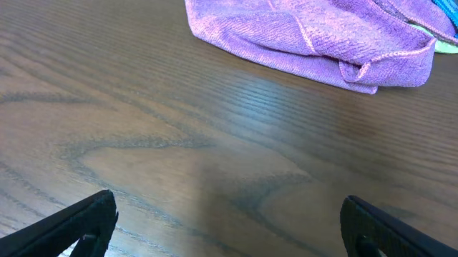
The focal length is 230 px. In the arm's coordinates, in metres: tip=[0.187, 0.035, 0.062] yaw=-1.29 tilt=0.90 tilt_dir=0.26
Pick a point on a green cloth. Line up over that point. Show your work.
Green cloth: at (444, 47)
Spot straight below the gripper: (223, 225)
Error right in the picture ≈ 0.225 m
Error up in the picture ≈ 0.173 m
Picture right, in the arm's axes = (cos(yaw), sin(yaw)) = (cos(-1.29), sin(-1.29)) = (0.277, -0.961)
Picture up, in the arm's axes = (-sin(yaw), cos(yaw)) = (0.961, 0.277)
Move = error right * picture right + error up * picture up = 0.225 * (0.277, -0.961) + 0.173 * (0.961, 0.277) = (0.229, -0.168) m
Goal = tip + move = (0.187, 0.035) + (0.229, -0.168) = (0.416, -0.133) m
Length of the move = sqrt(0.229^2 + (-0.168)^2) = 0.284 m
Lined up to begin with (within 0.02 m)? 0.284 >= 0.02, so no
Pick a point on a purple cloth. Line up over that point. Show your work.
Purple cloth: at (340, 42)
Spot straight below the gripper: (223, 225)
Error right in the picture ≈ 0.094 m
Error up in the picture ≈ 0.137 m
Picture right, in the arm's axes = (cos(yaw), sin(yaw)) = (cos(-1.29), sin(-1.29)) = (0.277, -0.961)
Picture up, in the arm's axes = (-sin(yaw), cos(yaw)) = (0.961, 0.277)
Move = error right * picture right + error up * picture up = 0.094 * (0.277, -0.961) + 0.137 * (0.961, 0.277) = (0.158, -0.052) m
Goal = tip + move = (0.187, 0.035) + (0.158, -0.052) = (0.345, -0.017) m
Length of the move = sqrt(0.158^2 + (-0.052)^2) = 0.166 m
Lined up to begin with (within 0.02 m)? 0.166 >= 0.02, so no
